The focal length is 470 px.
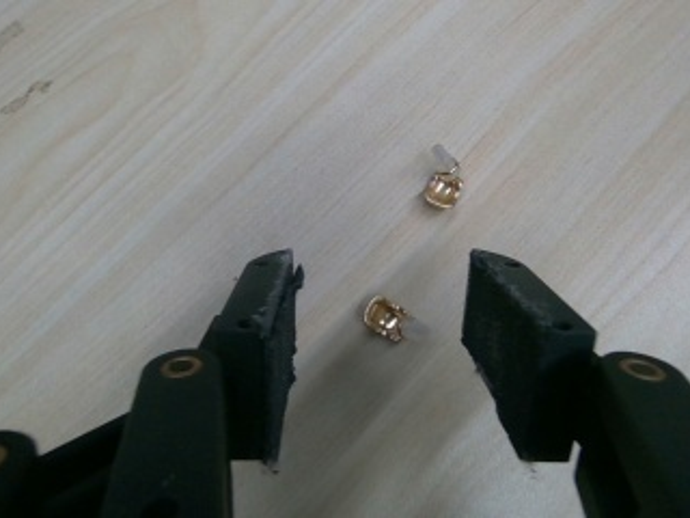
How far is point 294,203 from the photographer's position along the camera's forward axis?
144 millimetres

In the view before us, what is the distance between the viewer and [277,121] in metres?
0.150

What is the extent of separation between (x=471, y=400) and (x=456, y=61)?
0.108 metres

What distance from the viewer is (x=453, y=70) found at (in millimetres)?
155

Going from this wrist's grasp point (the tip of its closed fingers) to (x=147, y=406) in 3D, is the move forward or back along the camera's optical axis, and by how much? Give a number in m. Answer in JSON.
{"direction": "back", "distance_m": 0.054}

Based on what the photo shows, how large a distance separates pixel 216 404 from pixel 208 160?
0.103 m

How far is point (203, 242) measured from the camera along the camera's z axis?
142 millimetres

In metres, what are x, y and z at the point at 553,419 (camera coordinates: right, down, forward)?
(0.033, 0.026, 0.075)

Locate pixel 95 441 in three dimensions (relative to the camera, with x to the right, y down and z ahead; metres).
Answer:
(-0.034, 0.025, 0.064)

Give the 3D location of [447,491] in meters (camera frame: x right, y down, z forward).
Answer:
(0.028, 0.063, 0.127)

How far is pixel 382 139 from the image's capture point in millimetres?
149

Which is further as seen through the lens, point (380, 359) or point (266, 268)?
point (380, 359)

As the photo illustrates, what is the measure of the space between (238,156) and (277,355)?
0.086m

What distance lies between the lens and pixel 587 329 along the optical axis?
7.1 cm

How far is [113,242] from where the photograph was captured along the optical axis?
0.465ft

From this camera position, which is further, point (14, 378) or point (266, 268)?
point (14, 378)

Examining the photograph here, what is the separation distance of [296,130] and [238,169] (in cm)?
2.2

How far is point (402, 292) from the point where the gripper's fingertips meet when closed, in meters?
0.026

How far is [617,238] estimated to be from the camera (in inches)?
5.57

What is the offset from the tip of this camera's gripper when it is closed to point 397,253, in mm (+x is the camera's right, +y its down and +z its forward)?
(7, -9, 28)

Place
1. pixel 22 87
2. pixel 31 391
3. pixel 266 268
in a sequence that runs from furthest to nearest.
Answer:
pixel 22 87 → pixel 31 391 → pixel 266 268

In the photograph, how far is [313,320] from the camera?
0.136m

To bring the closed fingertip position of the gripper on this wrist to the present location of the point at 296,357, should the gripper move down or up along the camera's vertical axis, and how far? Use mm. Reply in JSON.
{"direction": "down", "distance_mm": 21}

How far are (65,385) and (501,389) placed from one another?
11.9 centimetres

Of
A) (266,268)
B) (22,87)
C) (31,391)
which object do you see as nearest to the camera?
(266,268)

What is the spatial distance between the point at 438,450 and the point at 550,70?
126 mm

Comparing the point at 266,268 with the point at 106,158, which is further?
the point at 106,158
